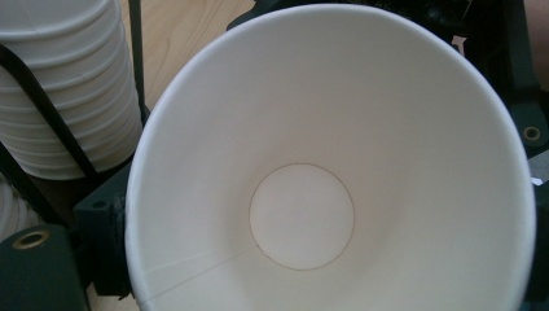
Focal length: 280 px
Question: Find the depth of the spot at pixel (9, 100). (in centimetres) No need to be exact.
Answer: Around 13cm.

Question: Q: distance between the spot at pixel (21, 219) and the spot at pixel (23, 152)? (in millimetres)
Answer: It's about 52mm.

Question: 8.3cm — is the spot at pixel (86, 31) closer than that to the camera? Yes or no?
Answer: No

